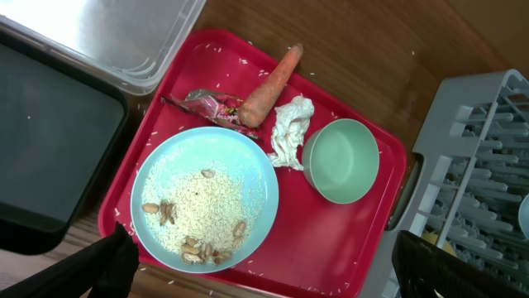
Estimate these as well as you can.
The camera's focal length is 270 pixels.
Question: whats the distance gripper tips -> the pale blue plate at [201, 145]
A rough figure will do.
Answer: Around 26 cm

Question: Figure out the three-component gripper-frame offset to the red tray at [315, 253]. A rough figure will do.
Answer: Right by 8 cm, down by 26 cm, forward by 23 cm

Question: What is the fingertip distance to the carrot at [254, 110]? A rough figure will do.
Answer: Around 25 cm

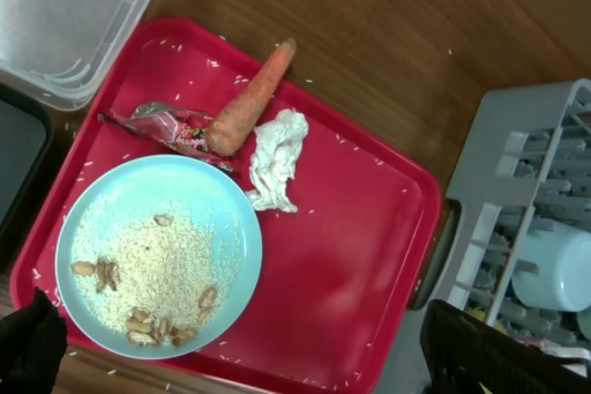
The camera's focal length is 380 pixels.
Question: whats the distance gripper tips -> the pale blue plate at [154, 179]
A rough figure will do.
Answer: Around 26 cm

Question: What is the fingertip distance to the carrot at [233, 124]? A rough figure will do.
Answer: Around 26 cm

